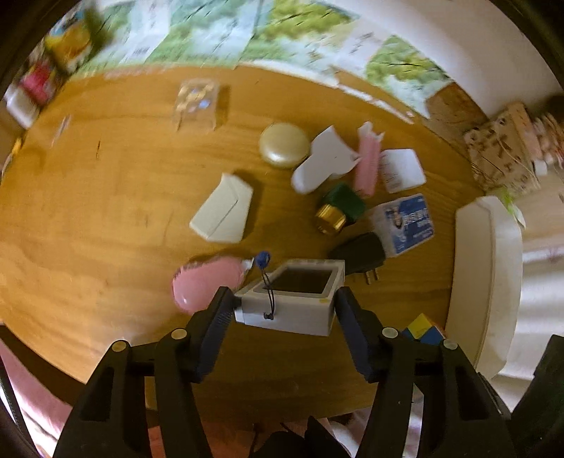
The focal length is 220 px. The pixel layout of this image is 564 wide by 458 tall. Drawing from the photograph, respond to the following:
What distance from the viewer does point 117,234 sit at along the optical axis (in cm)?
17.2

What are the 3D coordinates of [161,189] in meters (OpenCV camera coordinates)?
(-0.122, -0.047, 0.190)

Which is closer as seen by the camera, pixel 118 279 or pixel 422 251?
pixel 118 279

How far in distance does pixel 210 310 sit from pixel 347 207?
0.149 meters

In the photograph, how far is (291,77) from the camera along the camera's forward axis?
249mm

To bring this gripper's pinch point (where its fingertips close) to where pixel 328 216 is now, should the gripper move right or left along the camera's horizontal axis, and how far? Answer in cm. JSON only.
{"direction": "right", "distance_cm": 4.1}

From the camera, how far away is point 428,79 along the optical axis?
10.23 inches

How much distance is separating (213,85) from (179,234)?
0.167 meters

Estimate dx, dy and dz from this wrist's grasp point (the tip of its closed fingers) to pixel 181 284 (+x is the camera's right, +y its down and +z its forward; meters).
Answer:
(-0.087, 0.007, 0.038)

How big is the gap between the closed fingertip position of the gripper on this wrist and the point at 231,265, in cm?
6.8

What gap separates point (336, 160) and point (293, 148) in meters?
0.048

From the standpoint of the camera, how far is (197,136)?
20.6 centimetres

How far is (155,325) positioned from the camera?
17.1cm

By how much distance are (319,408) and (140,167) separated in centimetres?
34.1

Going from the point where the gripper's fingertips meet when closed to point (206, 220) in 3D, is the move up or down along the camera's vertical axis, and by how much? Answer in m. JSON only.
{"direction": "up", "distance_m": 0.048}

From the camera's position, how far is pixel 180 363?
6.3 cm

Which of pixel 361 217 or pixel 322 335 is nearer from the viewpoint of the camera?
pixel 322 335

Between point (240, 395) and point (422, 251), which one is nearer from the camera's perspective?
point (240, 395)

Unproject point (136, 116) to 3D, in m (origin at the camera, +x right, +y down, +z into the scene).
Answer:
(-0.179, -0.146, 0.190)

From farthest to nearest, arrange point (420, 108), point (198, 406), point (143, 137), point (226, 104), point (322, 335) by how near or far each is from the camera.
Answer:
point (420, 108)
point (226, 104)
point (143, 137)
point (198, 406)
point (322, 335)

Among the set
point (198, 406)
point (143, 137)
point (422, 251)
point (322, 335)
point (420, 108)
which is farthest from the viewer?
point (420, 108)

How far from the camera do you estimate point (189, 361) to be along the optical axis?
0.065 meters

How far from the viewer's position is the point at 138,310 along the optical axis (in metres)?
0.168

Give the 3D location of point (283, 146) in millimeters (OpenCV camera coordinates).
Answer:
(1, -91, 210)

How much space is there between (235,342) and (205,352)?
5.05 inches

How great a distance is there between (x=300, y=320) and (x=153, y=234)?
6.32 inches

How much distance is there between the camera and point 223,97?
220mm
